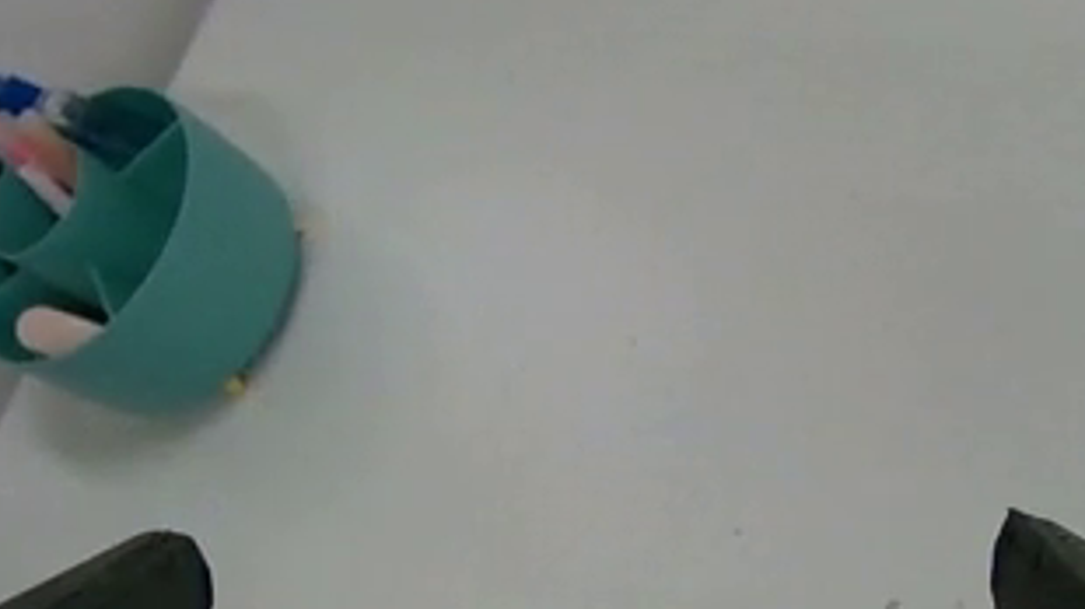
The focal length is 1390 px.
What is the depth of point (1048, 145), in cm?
54.4
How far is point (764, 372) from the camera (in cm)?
56.4
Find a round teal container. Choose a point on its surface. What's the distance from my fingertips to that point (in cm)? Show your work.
Where the fingertips would meet: at (594, 556), depth: about 14.9 cm
Round teal container: at (173, 246), depth: about 61.4 cm
Forward = object depth - fingertip depth = 61.4 - 14.9 = 46.5 cm
Right of the fingertips: about -20.4 cm
Down from the fingertips: about -7.7 cm
Straight-line distance = sqrt(forward^2 + right^2 + down^2) = sqrt(46.5^2 + (-20.4)^2 + (-7.7)^2) = 51.4 cm
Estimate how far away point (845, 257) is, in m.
0.567
